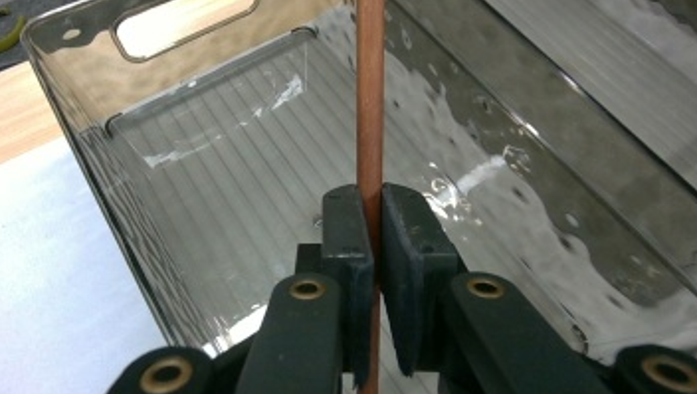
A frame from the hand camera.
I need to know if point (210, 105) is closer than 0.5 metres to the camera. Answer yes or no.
Yes
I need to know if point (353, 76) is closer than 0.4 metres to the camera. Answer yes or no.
Yes
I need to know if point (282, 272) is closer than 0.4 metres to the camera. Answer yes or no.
Yes
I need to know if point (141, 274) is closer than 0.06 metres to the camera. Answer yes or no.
No
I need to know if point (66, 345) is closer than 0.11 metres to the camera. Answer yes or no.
No
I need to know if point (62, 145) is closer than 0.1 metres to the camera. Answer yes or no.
No
